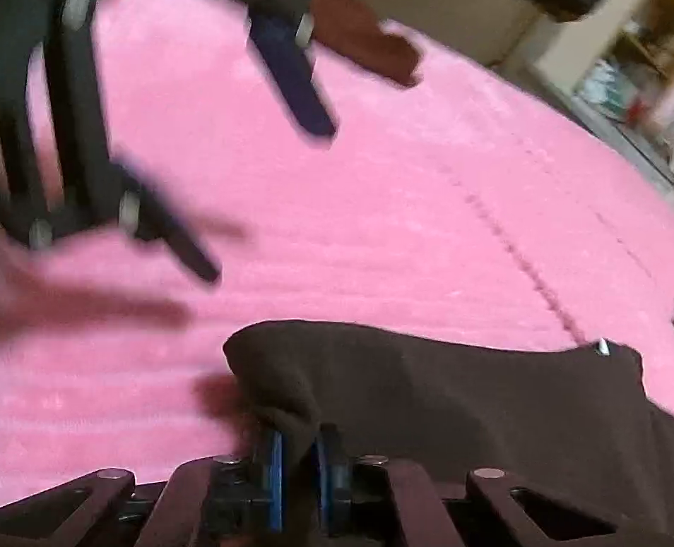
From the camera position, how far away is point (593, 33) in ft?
5.28

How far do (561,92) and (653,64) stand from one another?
1.995 ft

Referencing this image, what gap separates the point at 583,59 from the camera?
5.531 ft

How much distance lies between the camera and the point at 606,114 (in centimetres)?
172.7

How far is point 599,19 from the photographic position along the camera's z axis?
61.63 inches

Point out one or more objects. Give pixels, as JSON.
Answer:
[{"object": "dark brown garment", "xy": [477, 422]}, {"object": "pink bed cover", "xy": [406, 210]}]

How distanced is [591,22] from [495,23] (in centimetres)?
38.1

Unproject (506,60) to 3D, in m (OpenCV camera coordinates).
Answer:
(0.591, -0.744, 1.666)

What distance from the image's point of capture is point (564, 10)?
111.4 centimetres

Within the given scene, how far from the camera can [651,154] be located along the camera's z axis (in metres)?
1.68

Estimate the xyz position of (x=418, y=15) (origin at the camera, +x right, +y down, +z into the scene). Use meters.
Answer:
(0.271, -0.833, 1.549)

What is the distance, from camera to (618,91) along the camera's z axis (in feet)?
5.84

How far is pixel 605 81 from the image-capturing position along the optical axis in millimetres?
1761
